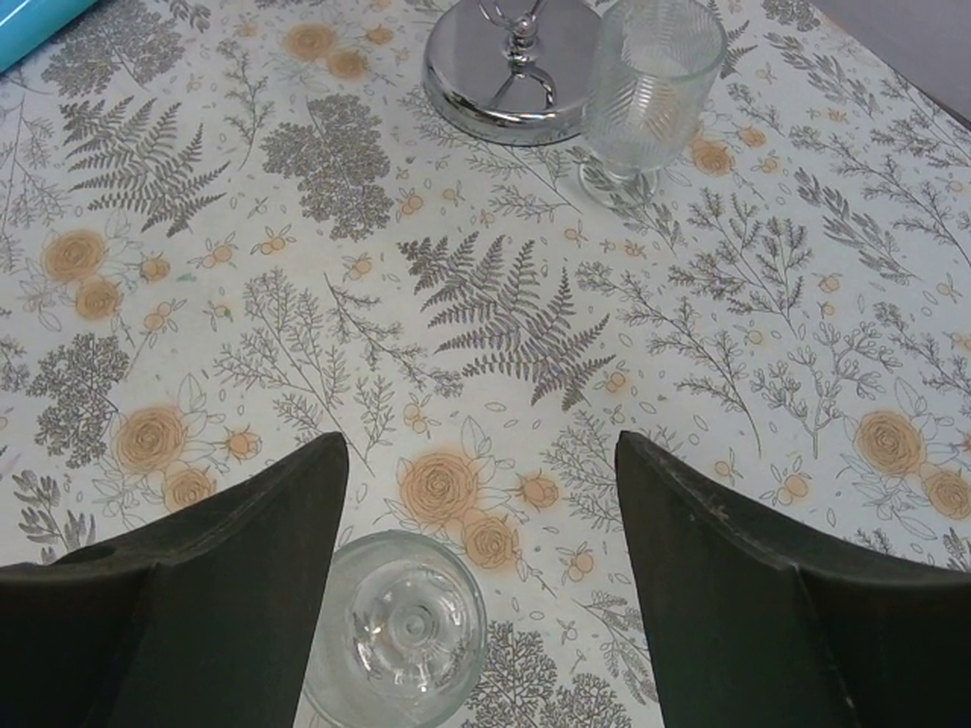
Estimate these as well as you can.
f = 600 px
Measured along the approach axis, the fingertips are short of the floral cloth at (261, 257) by 8.9 inches.
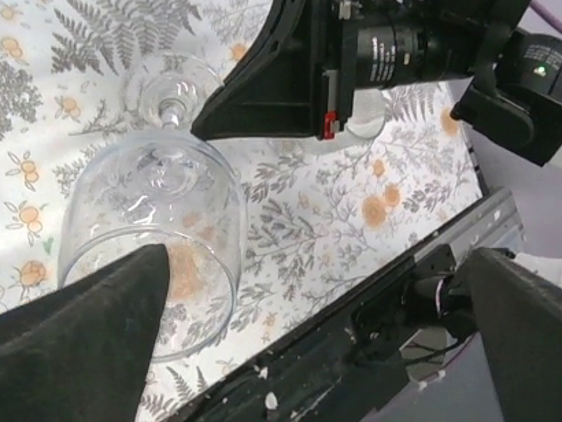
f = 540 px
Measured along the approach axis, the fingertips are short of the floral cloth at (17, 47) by 10.5 inches.
